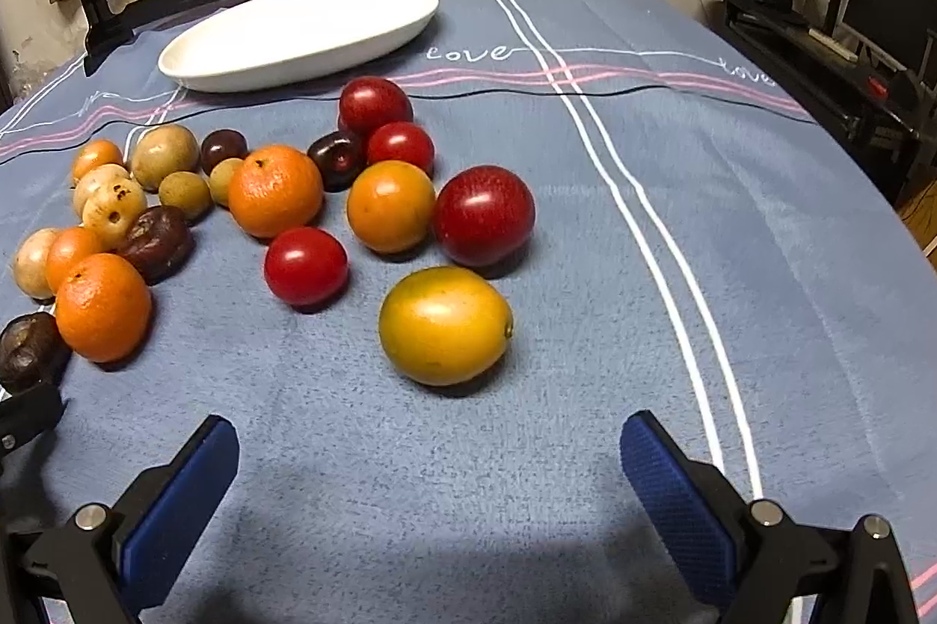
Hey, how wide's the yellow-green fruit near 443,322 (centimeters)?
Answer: 3.8 cm
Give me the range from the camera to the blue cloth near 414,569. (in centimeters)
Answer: 11.1 cm
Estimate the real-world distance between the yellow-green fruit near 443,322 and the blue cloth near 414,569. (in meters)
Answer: 0.072 m
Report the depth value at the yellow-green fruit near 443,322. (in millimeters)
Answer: 133 mm
